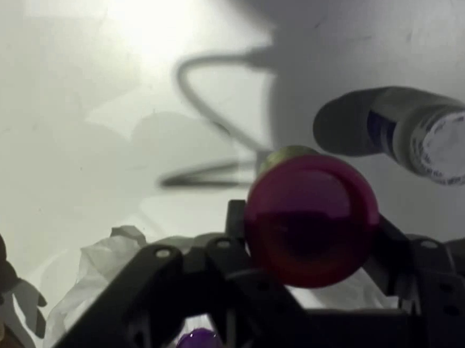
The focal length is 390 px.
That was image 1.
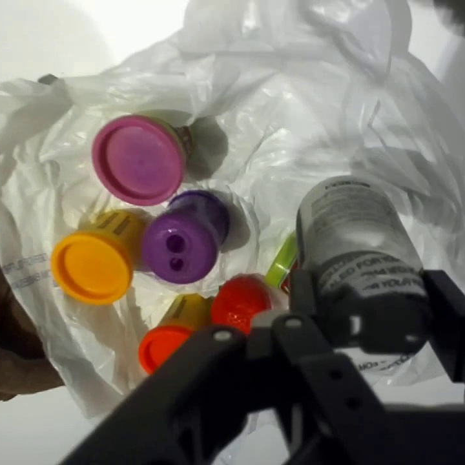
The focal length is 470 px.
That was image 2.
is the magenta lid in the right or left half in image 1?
right
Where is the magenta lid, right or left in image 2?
left
